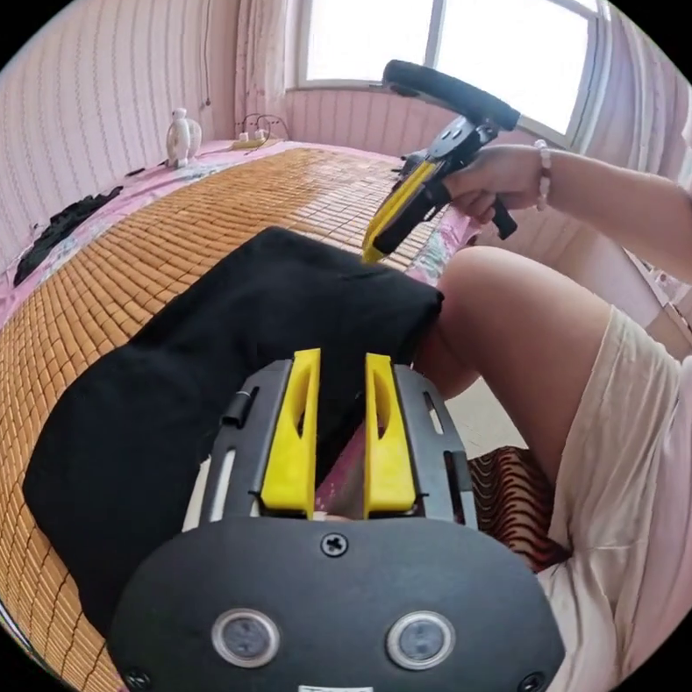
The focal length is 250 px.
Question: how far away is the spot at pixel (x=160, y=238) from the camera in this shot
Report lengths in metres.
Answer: The depth is 0.491 metres.

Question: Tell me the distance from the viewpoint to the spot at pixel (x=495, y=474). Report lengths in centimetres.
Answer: I'd say 25.5 centimetres.

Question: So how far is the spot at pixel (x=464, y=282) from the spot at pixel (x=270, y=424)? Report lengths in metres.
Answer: Around 0.360 metres.

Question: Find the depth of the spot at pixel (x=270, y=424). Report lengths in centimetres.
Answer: That's 7.9 centimetres.

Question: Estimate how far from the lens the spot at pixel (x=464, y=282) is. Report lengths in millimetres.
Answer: Roughly 347 millimetres.

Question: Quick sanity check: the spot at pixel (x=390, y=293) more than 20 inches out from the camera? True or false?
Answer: false

